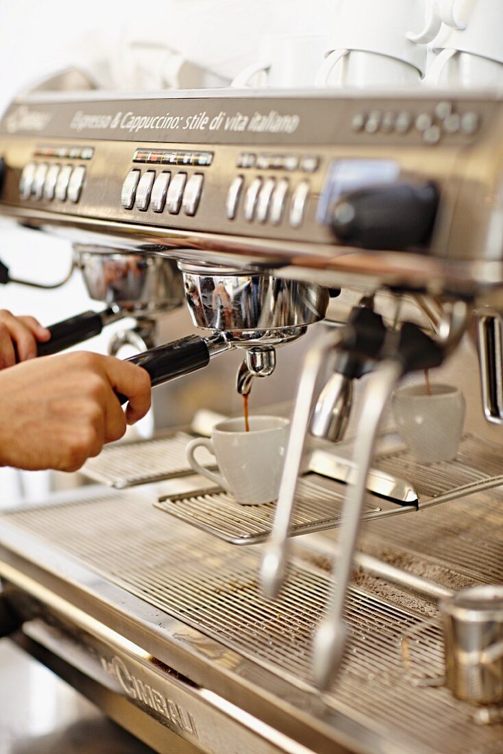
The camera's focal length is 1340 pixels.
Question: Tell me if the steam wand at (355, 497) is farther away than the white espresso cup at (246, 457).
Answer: No

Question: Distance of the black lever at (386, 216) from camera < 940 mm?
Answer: Yes

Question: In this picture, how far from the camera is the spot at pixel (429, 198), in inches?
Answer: 27.6 in

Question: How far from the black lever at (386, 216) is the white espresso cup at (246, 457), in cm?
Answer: 34.7 cm

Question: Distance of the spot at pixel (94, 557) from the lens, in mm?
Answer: 1100 mm

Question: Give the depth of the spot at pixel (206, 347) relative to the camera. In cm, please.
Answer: 94.0 cm

